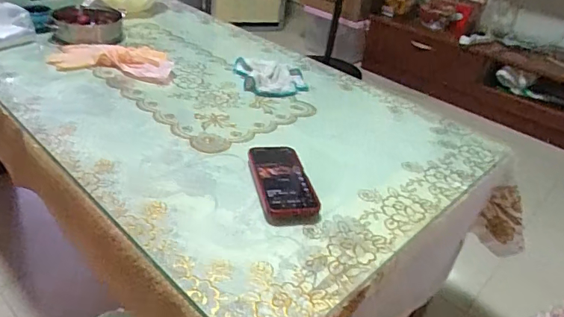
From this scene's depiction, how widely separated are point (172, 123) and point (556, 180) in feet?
5.68

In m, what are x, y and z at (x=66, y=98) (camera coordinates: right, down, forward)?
(-0.413, -0.115, 0.846)

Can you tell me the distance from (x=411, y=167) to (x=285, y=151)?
0.23 metres

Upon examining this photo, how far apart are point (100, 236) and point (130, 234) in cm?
7.8

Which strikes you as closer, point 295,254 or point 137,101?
point 295,254

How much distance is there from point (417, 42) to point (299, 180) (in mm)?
1945

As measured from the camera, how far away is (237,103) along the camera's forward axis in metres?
0.91

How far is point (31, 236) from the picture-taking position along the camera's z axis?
1288 millimetres

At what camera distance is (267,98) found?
0.95 metres

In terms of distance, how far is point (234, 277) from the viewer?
1.764ft

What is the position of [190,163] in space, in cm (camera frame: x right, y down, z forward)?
(-14.8, 0.8, 71.7)

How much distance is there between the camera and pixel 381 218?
26.27 inches

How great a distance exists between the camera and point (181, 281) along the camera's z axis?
1.715 ft

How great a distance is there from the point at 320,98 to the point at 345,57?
177.8 cm

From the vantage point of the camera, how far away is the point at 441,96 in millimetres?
2452

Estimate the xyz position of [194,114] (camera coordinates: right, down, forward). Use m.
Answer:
(-0.167, -0.084, 0.851)

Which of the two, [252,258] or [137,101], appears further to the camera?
[137,101]

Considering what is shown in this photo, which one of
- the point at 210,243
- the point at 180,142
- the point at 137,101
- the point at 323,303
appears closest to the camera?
the point at 323,303

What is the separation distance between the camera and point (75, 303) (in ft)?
4.15

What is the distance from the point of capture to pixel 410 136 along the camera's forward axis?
918 mm

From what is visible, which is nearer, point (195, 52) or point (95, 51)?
point (95, 51)

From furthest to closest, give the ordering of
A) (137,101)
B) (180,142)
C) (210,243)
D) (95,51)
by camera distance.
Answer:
(95,51) > (137,101) > (180,142) > (210,243)

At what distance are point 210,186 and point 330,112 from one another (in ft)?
1.21
